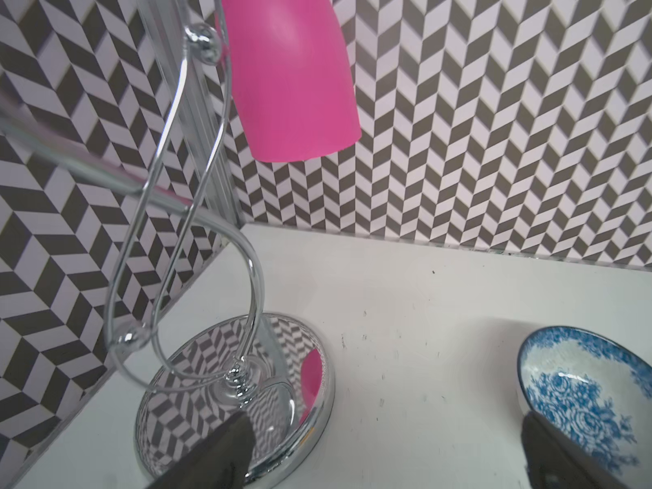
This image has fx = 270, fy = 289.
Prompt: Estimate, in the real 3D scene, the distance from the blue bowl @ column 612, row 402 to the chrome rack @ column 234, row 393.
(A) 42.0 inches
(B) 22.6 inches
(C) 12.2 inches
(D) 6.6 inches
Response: (C) 12.2 inches

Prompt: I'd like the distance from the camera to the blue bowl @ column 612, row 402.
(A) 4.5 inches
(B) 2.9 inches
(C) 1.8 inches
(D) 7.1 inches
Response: (D) 7.1 inches

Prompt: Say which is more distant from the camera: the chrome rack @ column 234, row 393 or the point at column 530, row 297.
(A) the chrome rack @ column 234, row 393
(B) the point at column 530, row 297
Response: (B) the point at column 530, row 297

